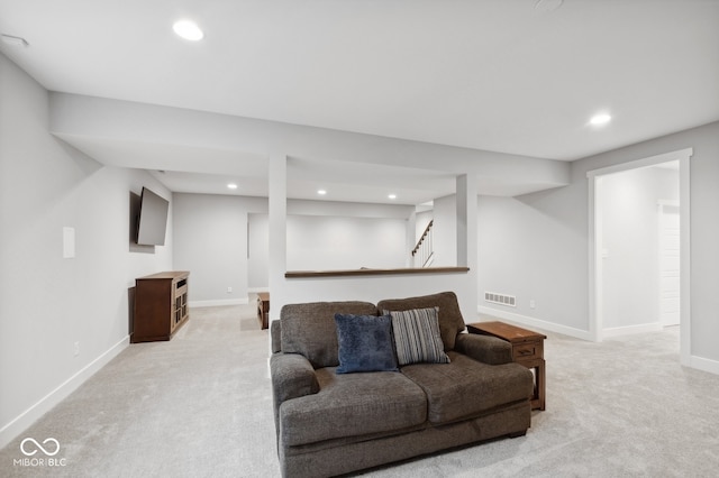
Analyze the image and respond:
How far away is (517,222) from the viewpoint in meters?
5.81

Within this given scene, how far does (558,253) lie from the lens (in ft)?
16.7

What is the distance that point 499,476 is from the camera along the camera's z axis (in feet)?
6.13

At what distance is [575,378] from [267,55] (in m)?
3.87

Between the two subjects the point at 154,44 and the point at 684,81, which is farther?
the point at 684,81

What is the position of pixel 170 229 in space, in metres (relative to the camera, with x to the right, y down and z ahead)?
(-3.87, -0.20, 6.91)

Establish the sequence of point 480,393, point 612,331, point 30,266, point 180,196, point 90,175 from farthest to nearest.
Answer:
1. point 180,196
2. point 612,331
3. point 90,175
4. point 30,266
5. point 480,393

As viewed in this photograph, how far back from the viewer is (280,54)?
89.0 inches

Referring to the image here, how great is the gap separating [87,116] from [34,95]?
330 mm

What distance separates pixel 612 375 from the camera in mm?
3355

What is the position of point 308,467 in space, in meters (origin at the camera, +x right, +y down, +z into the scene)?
(-0.27, 1.19, 1.75)

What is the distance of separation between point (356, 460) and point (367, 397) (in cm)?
33

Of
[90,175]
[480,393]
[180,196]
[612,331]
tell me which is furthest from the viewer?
[180,196]

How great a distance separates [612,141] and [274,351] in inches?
176

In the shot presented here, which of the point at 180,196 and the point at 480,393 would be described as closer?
the point at 480,393

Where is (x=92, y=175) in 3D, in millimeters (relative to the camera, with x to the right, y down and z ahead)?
(-2717, -646, 3439)

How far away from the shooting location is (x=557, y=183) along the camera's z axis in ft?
16.0

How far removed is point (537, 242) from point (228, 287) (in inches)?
242

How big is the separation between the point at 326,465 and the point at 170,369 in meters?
2.52

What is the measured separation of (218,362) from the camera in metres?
3.74

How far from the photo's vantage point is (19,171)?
2.34 meters

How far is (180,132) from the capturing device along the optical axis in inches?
121

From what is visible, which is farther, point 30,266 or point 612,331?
point 612,331
